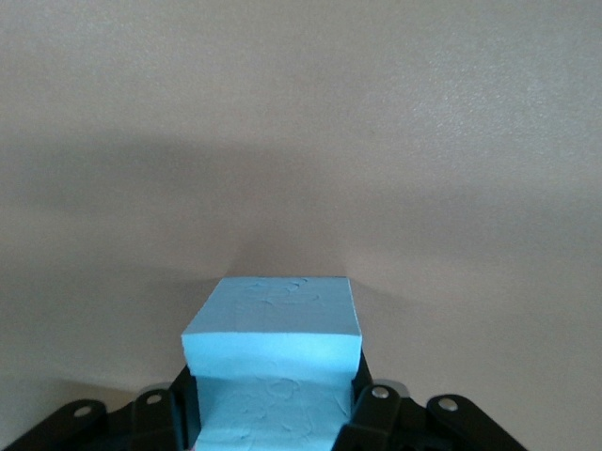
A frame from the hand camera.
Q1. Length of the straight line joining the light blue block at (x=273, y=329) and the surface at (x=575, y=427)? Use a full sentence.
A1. Taking depth into account, the light blue block at (x=273, y=329) and the surface at (x=575, y=427) are 18.7 centimeters apart.

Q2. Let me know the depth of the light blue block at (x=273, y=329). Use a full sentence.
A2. The distance between the lens and the light blue block at (x=273, y=329) is 11.8 centimeters.

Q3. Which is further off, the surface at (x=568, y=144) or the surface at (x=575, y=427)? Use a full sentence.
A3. Of the two, the surface at (x=568, y=144) and the surface at (x=575, y=427), the farther is the surface at (x=575, y=427).

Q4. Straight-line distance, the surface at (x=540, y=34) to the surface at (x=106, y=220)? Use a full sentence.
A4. A string stretched from the surface at (x=540, y=34) to the surface at (x=106, y=220) would measure 20.6 centimeters.

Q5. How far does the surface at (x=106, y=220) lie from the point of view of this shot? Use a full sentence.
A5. Seen from the camera, the surface at (x=106, y=220) lies at a depth of 17.0 centimeters.

